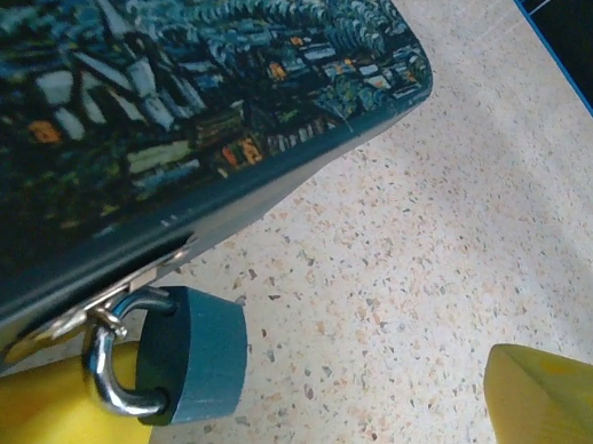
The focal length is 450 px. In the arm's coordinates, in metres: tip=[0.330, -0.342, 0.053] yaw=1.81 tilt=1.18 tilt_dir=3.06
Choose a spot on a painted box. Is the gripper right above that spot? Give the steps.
Painted box: at (179, 66)
Where the gripper would land: (234, 395)
Offset right in the image ≈ -0.050 m
Offset up in the image ≈ 0.023 m
Image right, in the arm's axes = (cos(yaw), sin(yaw)) = (cos(1.81), sin(1.81)) = (-0.237, 0.972)
Image up, in the arm's axes = (-sin(yaw), cos(yaw)) = (-0.972, -0.237)
Move = offset right × image right + offset up × image up = -0.050 × (-0.237, 0.972) + 0.023 × (-0.972, -0.237) = (-0.011, -0.054) m
Goal = tip + move = (0.330, -0.342) + (-0.011, -0.054) = (0.319, -0.396) m
Length of the move = √((-0.011)² + (-0.054)²) = 0.055 m
Lined up (within 0.02 m)? 0.055 ≥ 0.02, so no
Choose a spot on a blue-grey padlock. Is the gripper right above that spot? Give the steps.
Blue-grey padlock: at (197, 356)
Where the gripper would land: (234, 395)
Offset right in the image ≈ -0.027 m
Offset up in the image ≈ -0.002 m
Image right, in the arm's axes = (cos(yaw), sin(yaw)) = (cos(1.81), sin(1.81)) = (-0.237, 0.972)
Image up, in the arm's axes = (-sin(yaw), cos(yaw)) = (-0.972, -0.237)
Move = offset right × image right + offset up × image up = -0.027 × (-0.237, 0.972) + (-0.002) × (-0.972, -0.237) = (0.008, -0.026) m
Goal = tip + move = (0.330, -0.342) + (0.008, -0.026) = (0.338, -0.368) m
Length of the move = √(0.008² + (-0.026)²) = 0.027 m
Lined up (within 0.02 m)? 0.027 ≥ 0.02, so no
